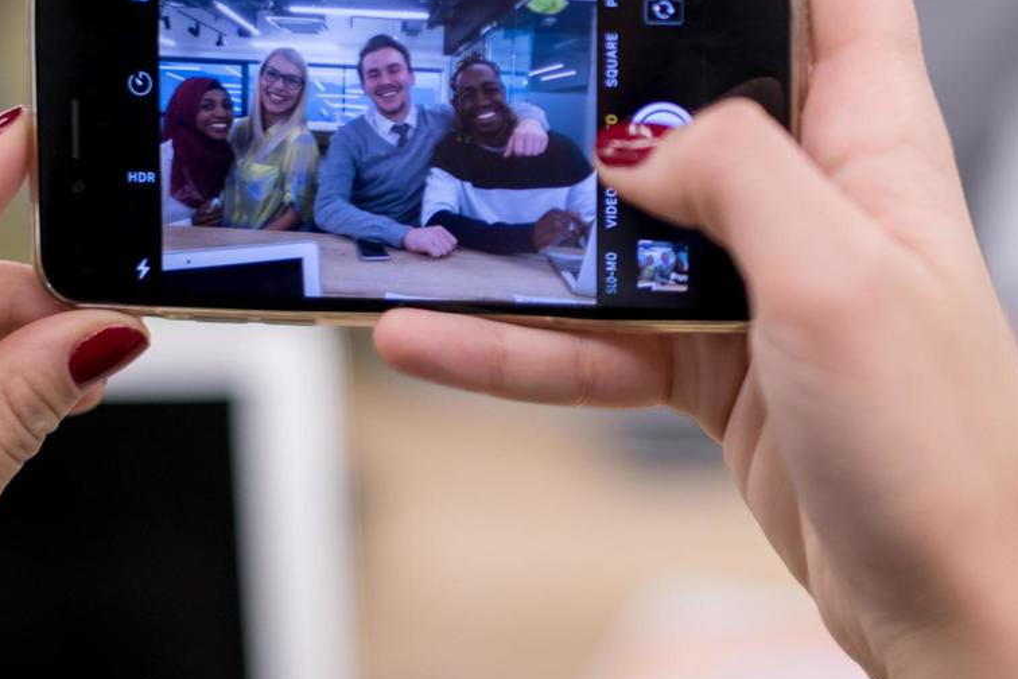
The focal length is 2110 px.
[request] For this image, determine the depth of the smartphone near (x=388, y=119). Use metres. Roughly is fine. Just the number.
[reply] 0.38
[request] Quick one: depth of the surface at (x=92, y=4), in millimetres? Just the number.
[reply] 385
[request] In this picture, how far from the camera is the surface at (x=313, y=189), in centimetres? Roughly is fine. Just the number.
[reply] 38
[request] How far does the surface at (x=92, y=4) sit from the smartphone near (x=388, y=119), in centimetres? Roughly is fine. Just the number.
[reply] 6
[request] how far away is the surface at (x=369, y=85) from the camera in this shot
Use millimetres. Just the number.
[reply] 383
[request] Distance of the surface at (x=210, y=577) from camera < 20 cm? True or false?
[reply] false
